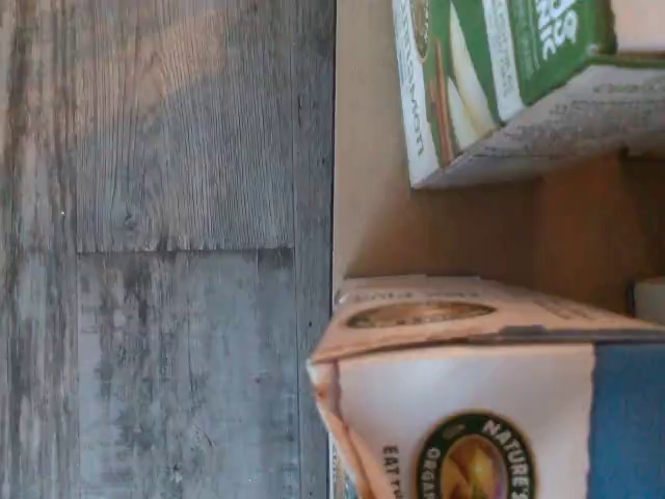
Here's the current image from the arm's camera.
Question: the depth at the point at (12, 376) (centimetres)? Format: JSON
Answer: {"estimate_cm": 38.3}

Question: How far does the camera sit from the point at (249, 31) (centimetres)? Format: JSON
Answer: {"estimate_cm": 38.5}

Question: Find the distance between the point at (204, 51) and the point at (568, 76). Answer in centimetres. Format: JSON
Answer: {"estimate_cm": 31.4}

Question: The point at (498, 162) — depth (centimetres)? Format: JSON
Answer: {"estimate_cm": 21.4}

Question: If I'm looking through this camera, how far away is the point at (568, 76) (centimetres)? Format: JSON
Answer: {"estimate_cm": 11.2}

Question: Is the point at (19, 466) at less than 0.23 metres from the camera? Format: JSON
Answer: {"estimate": false}

